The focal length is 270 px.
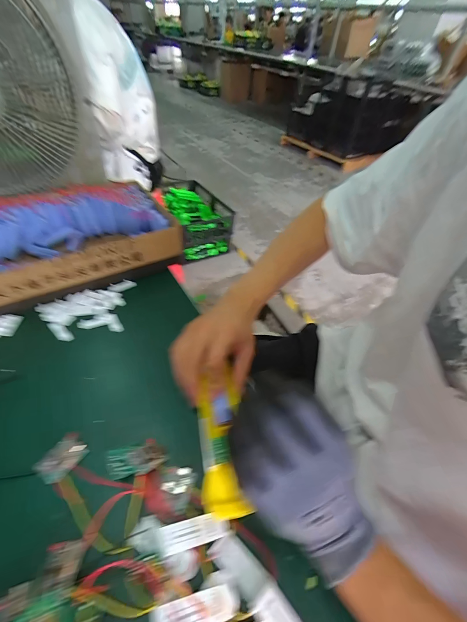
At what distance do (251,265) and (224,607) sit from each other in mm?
1707

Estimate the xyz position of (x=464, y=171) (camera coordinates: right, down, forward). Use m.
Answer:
(0.201, -0.121, 0.254)

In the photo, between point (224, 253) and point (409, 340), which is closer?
point (409, 340)

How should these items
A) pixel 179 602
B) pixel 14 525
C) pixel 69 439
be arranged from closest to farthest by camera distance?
1. pixel 179 602
2. pixel 14 525
3. pixel 69 439

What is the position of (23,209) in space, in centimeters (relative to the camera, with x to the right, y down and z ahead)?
(-34.6, -16.6, 44.6)

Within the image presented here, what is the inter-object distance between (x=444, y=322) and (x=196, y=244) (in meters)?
1.524

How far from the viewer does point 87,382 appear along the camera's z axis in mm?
323

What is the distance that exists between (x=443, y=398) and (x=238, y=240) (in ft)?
5.811

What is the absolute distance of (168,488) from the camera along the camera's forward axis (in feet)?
0.807

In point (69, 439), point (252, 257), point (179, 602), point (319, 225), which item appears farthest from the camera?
point (252, 257)

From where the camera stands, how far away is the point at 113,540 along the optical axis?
22.2cm

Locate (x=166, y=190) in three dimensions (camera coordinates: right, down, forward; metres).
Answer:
(-0.436, -0.774, 1.787)

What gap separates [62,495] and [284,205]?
2393 mm

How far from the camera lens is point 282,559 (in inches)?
8.95

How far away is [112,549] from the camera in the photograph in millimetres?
216

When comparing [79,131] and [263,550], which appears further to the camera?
[79,131]

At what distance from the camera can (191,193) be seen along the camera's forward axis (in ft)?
6.212

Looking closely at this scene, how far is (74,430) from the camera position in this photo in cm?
28.0

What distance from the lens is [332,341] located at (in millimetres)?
488

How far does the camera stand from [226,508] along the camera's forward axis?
248 mm

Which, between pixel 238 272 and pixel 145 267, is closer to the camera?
pixel 145 267

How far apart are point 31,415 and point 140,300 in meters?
0.219

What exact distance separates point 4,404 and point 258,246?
1.824 metres
